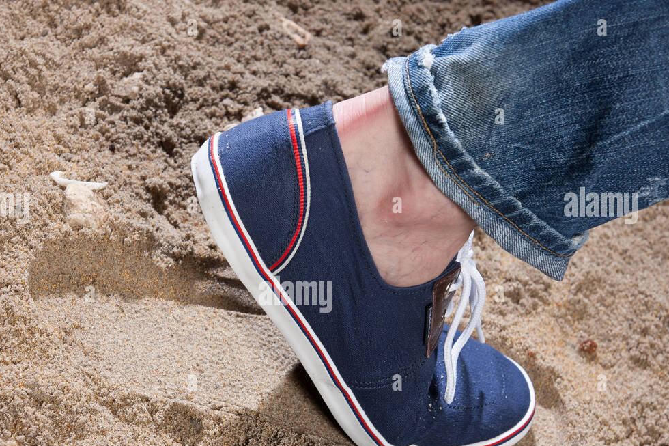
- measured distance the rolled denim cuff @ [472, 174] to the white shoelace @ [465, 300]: 13.9 cm.
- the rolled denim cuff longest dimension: 15.0 cm.
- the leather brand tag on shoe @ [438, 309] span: 6.1 cm.
